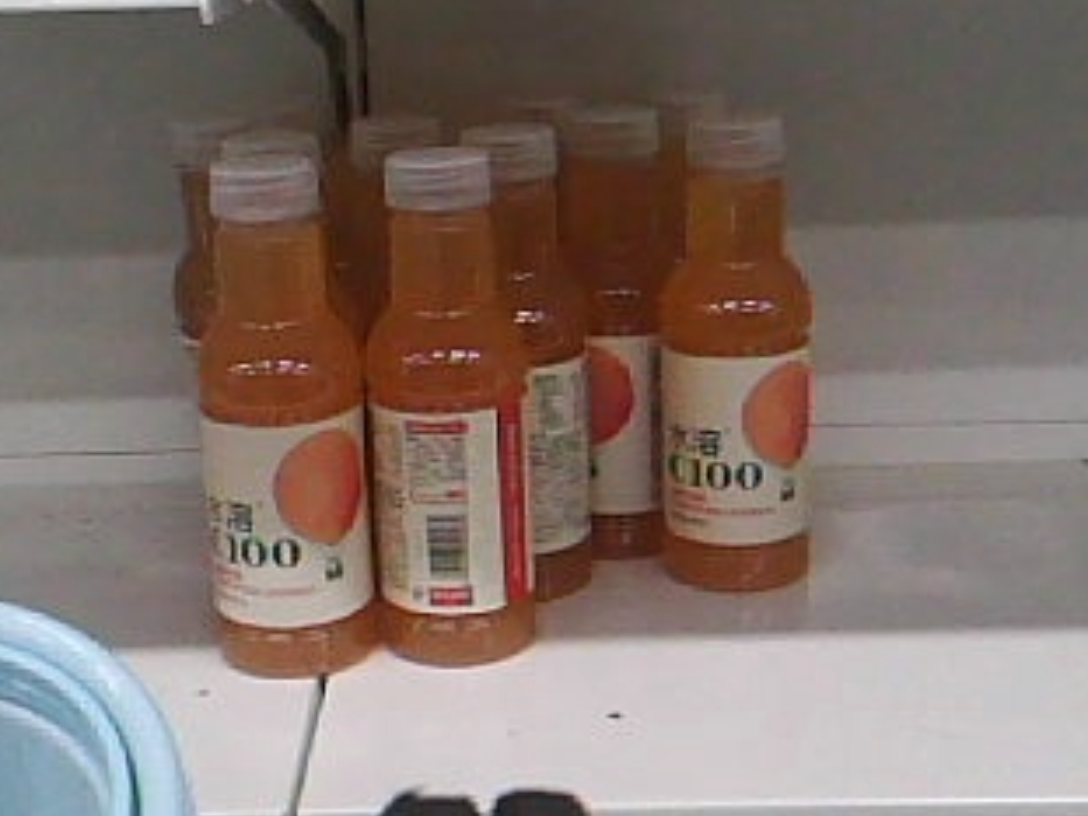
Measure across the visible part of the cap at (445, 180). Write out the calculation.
Physical size ≈ 3.7 cm
Endpoints: (386, 180), (488, 180)
Size in the image = 488 - 386 = 102 px
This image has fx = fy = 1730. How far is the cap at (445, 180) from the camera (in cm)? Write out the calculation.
Depth = focal length · physical size / size in the image = 1730 · 3.7 / 102 = 62.8 cm
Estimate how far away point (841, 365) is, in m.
0.874
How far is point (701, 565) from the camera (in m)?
0.739
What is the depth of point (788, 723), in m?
0.627
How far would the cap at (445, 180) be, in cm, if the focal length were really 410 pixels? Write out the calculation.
Depth = focal length · physical size / size in the image = 410 · 3.7 / 102 = 14.9 cm
